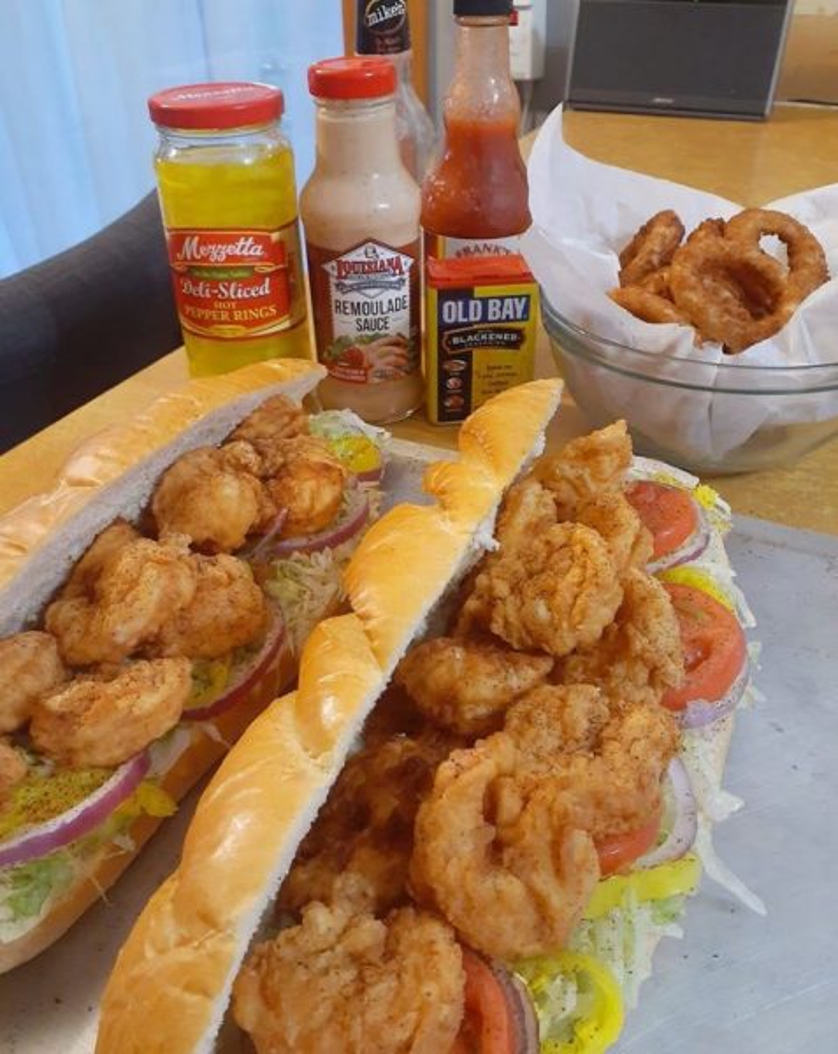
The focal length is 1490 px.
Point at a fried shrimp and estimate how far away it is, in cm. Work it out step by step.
Pixel: (501, 856)
Edge pixels: (454, 754), (545, 952)
Apparent size = sqrt((545 - 454)^2 + (952 - 754)^2) = 218 px
Physical size: about 7.3 cm
Depth = focal length * physical size / apparent size = 1490 * 7.3 / 218 = 49.9 cm
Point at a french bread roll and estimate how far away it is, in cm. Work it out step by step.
Pixel: (308, 743)
Edge pixels: (118, 1049), (524, 385)
Apparent size = sqrt((524 - 118)^2 + (1049 - 385)^2) = 778 px
Physical size: about 26.0 cm
Depth = focal length * physical size / apparent size = 1490 * 26.0 / 778 = 49.8 cm
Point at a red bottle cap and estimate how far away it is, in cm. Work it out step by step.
Pixel: (216, 106)
Edge pixels: (148, 109), (283, 102)
Apparent size = sqrt((283 - 148)^2 + (109 - 102)^2) = 135 px
Physical size: about 6.2 cm
Depth = focal length * physical size / apparent size = 1490 * 6.2 / 135 = 68.4 cm
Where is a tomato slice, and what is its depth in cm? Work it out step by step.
Pixel: (705, 647)
Edge pixels: (700, 589), (708, 701)
Apparent size = sqrt((708 - 700)^2 + (701 - 589)^2) = 112 px
Physical size: about 4.5 cm
Depth = focal length * physical size / apparent size = 1490 * 4.5 / 112 = 59.9 cm
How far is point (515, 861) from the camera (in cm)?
50.3
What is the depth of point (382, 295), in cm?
72.3
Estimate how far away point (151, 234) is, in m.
0.94
